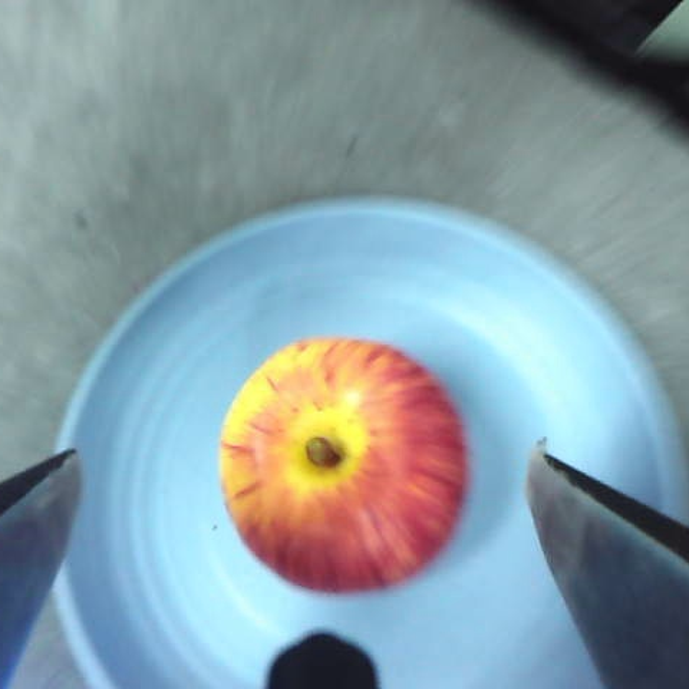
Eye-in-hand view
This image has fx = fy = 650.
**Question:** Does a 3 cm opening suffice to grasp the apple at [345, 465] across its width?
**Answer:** No.

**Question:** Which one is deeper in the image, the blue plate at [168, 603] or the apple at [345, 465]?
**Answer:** The blue plate.

